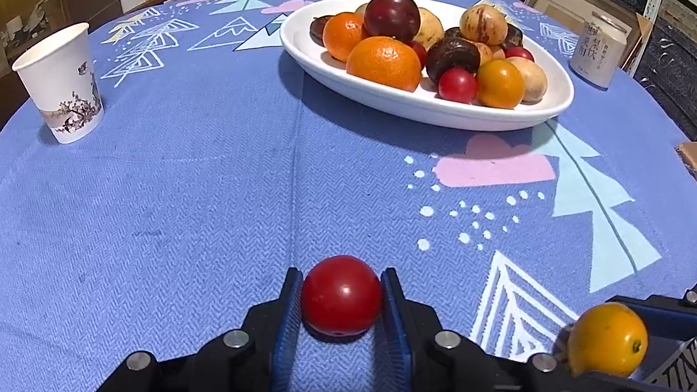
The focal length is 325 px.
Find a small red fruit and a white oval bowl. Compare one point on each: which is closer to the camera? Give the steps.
Small red fruit: pixel (341, 295), depth ≈ 10.7 cm
White oval bowl: pixel (451, 104), depth ≈ 16.1 cm
Depths: 10.7 < 16.1
Answer: small red fruit
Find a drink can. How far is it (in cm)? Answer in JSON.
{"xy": [597, 49], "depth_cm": 26.9}
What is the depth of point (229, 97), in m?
0.227
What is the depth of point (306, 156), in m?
0.185
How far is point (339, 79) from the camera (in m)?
0.178
